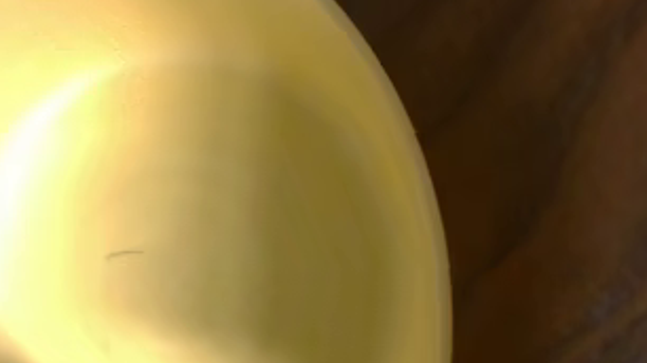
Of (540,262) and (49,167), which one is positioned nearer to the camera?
(540,262)

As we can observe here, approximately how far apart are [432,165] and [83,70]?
2.87 inches

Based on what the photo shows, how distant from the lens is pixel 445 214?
127 millimetres

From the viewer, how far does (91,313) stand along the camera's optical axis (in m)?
0.146

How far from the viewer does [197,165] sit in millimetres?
141

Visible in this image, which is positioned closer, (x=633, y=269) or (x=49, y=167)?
(x=633, y=269)

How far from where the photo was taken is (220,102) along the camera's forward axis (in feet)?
0.460

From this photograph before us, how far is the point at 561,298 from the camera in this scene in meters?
0.119

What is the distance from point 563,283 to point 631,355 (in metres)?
0.017

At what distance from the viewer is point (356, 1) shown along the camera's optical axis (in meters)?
0.134

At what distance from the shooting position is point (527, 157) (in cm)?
12.2

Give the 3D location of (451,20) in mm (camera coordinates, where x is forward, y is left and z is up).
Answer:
(128, -24, 30)

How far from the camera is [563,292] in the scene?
11.9cm

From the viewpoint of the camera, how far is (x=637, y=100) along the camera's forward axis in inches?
4.59

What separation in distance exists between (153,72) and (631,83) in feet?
0.301

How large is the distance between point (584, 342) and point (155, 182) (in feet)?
0.293

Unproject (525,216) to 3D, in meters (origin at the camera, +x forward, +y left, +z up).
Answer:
(0.122, -0.037, -0.006)

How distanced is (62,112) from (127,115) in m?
0.015

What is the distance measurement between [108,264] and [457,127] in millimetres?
76

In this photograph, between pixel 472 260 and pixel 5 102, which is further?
pixel 5 102

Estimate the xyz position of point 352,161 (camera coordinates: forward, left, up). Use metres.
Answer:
(0.131, -0.006, 0.004)
